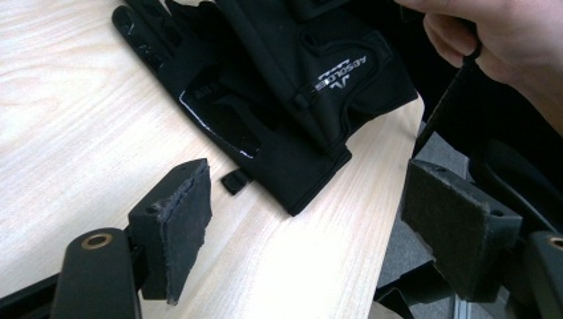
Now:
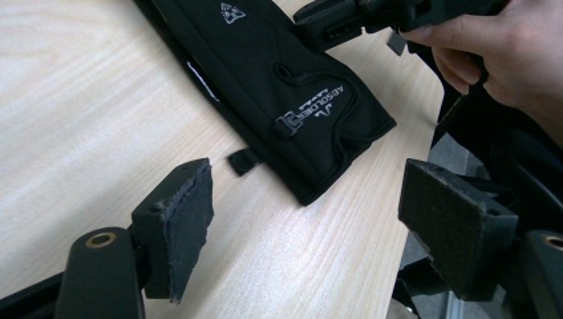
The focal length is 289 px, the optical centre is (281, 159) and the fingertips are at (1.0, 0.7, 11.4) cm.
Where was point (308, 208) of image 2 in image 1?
[296, 217]
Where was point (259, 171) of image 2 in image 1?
[249, 189]
